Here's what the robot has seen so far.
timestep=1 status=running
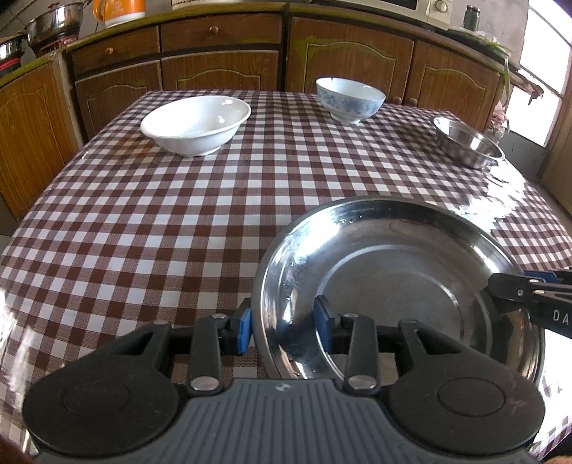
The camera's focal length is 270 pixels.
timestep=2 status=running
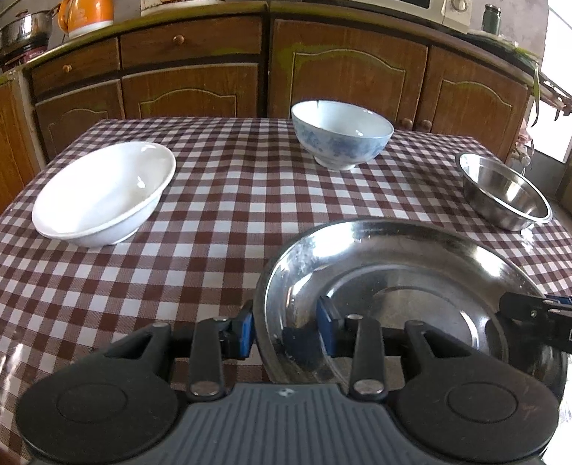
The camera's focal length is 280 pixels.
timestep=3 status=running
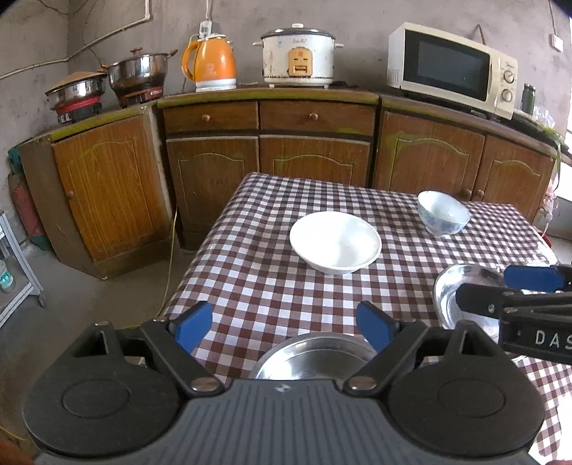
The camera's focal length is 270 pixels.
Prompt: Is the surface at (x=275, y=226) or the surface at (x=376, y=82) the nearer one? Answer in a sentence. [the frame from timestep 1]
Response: The nearer to the camera, of the surface at (x=275, y=226) and the surface at (x=376, y=82), is the surface at (x=275, y=226).

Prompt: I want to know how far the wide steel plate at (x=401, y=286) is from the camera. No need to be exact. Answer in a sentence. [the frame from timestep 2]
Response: In camera coordinates, the wide steel plate at (x=401, y=286) has a depth of 7 inches.

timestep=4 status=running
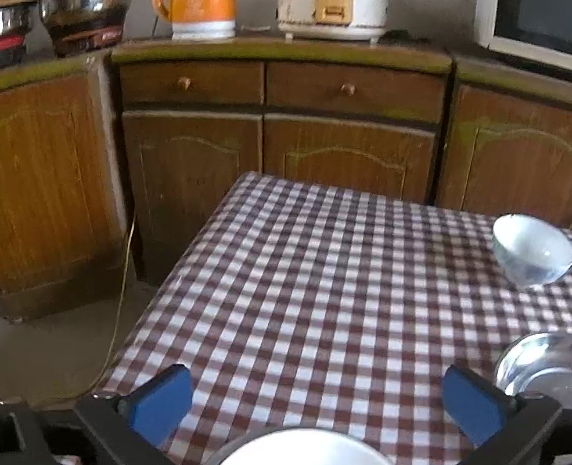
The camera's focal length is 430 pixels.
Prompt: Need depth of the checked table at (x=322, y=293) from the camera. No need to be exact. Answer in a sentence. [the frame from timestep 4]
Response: The range from the camera to the checked table at (x=322, y=293) is 21 inches.

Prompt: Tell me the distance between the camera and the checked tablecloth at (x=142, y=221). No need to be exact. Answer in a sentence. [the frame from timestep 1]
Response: The camera sees the checked tablecloth at (x=142, y=221) at a depth of 10 inches.

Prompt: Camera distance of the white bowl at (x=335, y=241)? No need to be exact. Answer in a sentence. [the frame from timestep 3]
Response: The camera is separated from the white bowl at (x=335, y=241) by 19 inches.

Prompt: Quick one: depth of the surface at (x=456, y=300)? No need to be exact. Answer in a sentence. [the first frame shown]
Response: Relative to the camera, the surface at (x=456, y=300) sits at a depth of 7 inches.

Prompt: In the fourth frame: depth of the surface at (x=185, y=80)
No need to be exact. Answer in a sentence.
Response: The distance between the lens and the surface at (x=185, y=80) is 36 inches.

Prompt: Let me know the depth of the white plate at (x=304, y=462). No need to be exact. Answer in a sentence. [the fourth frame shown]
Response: The white plate at (x=304, y=462) lies at roughly 12 inches from the camera.

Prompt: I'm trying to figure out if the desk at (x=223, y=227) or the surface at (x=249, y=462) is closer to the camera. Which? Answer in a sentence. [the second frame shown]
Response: The desk at (x=223, y=227) and the surface at (x=249, y=462) differ in depth, and the closer of them is the surface at (x=249, y=462).

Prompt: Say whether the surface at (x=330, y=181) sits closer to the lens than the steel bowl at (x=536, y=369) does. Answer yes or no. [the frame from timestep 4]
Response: No

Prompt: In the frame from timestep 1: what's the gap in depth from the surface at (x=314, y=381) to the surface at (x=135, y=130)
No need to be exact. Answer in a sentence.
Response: The surface at (x=135, y=130) sits deeper in the scene than the surface at (x=314, y=381), by 13 inches.

